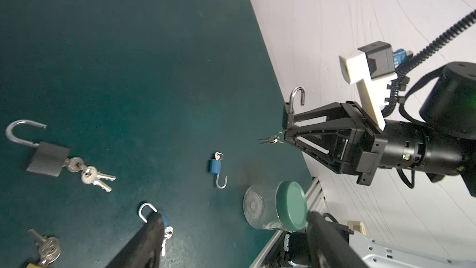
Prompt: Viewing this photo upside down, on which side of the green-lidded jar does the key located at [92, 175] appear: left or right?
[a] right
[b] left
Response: a

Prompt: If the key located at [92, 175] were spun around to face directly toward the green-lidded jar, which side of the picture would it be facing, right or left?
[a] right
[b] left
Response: a

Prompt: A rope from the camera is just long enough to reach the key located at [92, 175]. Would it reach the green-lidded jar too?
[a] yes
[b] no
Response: b

